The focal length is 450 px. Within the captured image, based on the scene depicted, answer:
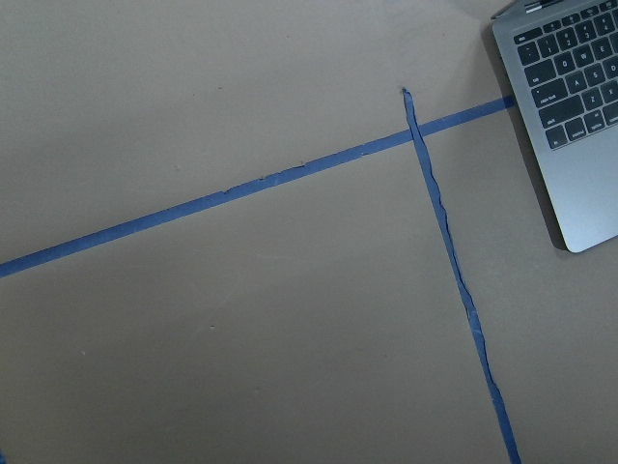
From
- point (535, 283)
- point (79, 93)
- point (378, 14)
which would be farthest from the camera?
point (535, 283)

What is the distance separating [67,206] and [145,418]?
179 mm

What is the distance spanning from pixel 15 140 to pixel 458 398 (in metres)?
0.418

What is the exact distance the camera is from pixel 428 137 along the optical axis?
0.379 meters

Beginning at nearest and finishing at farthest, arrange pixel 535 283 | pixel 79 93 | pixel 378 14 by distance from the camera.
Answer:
pixel 79 93, pixel 378 14, pixel 535 283

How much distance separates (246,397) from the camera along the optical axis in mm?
372

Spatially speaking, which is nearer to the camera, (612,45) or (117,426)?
(117,426)

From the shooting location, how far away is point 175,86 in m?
0.352

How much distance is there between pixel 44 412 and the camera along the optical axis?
353mm

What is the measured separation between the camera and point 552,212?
396 millimetres

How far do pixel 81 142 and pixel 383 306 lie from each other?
0.275m

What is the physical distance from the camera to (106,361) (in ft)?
1.170

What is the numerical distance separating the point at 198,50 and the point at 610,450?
509 millimetres

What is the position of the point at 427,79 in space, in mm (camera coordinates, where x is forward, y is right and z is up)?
(376, 99, 130)

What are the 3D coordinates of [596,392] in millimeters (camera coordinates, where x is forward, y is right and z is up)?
(410, 263, -145)

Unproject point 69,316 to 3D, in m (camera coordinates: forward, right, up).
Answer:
(0.352, -0.188, -0.064)

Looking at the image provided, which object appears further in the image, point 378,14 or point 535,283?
point 535,283

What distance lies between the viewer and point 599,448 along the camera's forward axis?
1.357ft

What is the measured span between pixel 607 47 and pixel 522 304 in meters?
0.235

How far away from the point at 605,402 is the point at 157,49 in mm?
496

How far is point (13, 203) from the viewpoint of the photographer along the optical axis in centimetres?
34.2

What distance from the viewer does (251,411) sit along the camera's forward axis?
0.373 metres
